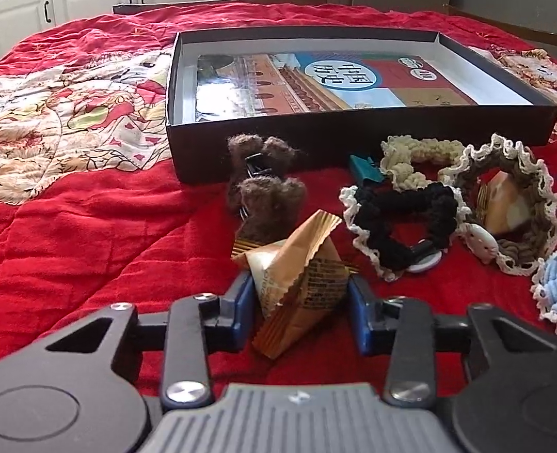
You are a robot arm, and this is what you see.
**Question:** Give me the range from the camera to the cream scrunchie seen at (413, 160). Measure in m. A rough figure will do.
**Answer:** 0.23 m from the camera.

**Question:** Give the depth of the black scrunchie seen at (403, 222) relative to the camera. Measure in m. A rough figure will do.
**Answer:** About 0.21 m from the camera.

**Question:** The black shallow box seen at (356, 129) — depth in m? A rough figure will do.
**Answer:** The camera is 0.23 m from the black shallow box seen at (356, 129).

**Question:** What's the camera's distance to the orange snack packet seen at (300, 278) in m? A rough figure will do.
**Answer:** About 0.14 m.

